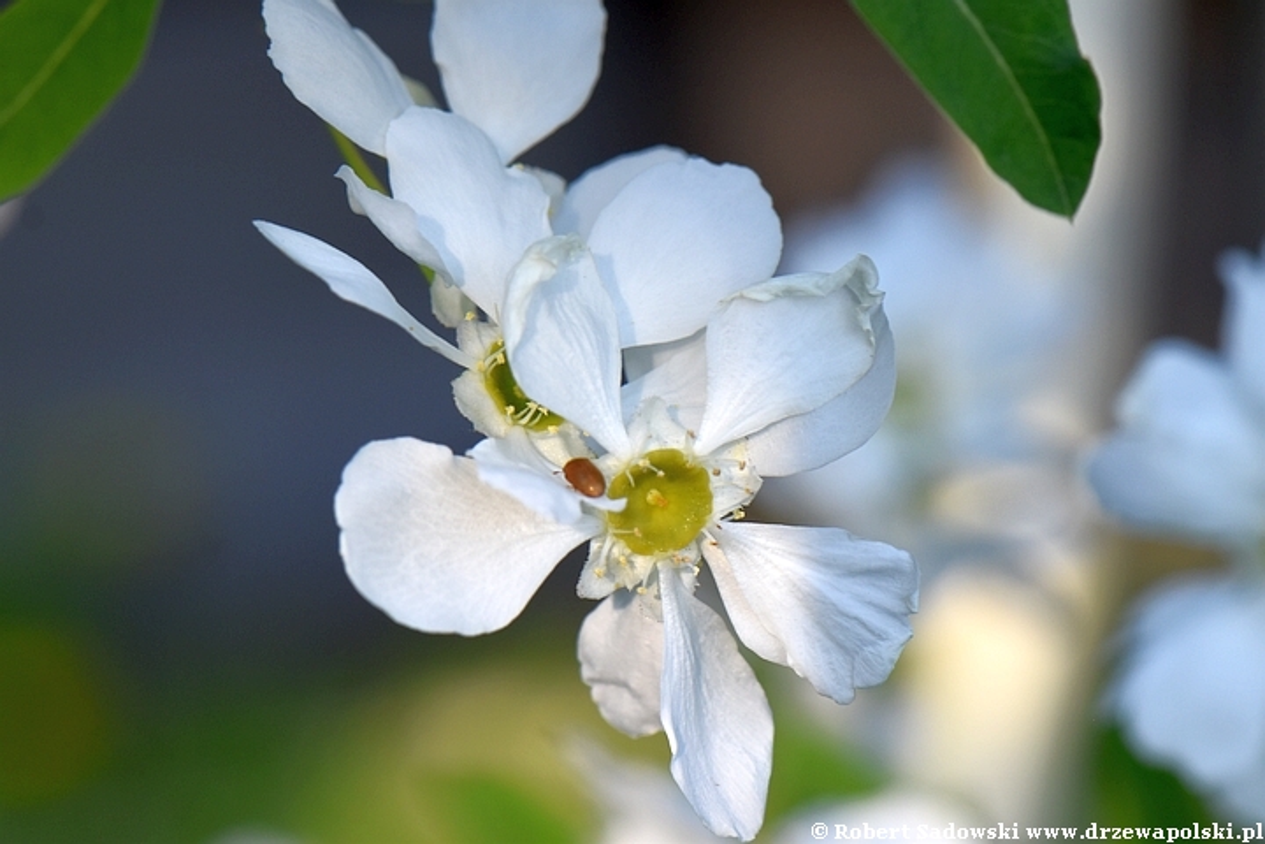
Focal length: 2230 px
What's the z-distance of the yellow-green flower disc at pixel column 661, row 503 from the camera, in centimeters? Around 15.4 cm
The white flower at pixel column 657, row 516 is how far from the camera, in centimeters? Around 15.5 cm
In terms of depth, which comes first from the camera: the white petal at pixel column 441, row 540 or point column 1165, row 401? The white petal at pixel column 441, row 540
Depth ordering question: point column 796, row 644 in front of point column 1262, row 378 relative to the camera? Yep
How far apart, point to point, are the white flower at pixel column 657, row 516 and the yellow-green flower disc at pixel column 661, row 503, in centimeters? Around 0.1 cm
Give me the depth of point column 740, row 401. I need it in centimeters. Around 14.9 cm
